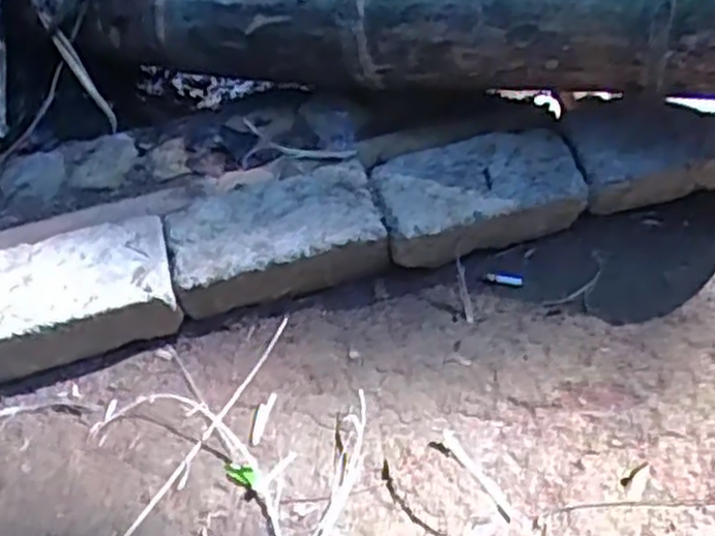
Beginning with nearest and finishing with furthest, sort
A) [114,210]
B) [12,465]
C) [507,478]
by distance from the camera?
1. [507,478]
2. [12,465]
3. [114,210]

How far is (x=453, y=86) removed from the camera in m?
0.825

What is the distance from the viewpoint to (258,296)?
79.7 centimetres

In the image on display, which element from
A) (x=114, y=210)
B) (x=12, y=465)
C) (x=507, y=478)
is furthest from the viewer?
(x=114, y=210)

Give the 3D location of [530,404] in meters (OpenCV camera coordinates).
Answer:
(0.160, 0.126, 0.720)

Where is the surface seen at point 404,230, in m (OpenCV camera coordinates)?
(0.046, -0.037, 0.774)

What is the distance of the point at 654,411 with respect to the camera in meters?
0.701

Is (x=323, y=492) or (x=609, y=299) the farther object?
(x=609, y=299)

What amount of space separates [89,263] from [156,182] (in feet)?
0.431

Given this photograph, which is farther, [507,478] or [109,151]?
[109,151]

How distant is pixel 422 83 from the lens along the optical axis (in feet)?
2.700

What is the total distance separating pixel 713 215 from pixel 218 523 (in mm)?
588

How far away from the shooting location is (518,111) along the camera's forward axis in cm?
86.6

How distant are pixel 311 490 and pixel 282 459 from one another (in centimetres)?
4.0

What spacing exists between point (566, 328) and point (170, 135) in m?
0.482

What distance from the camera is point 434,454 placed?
704mm

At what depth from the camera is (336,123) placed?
881mm

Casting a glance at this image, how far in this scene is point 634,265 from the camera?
2.598 feet

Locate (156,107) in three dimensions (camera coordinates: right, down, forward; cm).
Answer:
(-24.9, -20.1, 102.0)

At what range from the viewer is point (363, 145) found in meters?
0.864

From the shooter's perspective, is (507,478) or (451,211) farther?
(451,211)

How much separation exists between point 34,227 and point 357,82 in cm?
36.6

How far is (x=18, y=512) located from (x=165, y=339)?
19.8 centimetres
